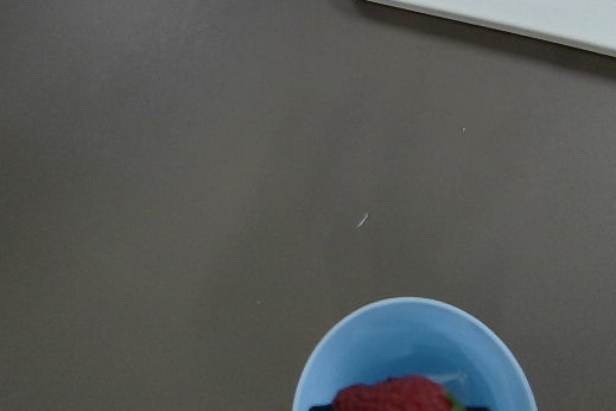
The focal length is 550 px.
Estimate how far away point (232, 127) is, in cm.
33.3
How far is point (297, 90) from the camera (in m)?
0.339
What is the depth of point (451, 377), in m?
0.214
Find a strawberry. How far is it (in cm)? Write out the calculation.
Position in the image: (411, 398)
Edge pixels: (334, 399), (455, 399)
Size in pixels = 455 - 334 = 121 px
True size ≈ 3.2 cm
Depth = focal length * true size / size in pixels = 550 * 3.2 / 121 = 14.5 cm
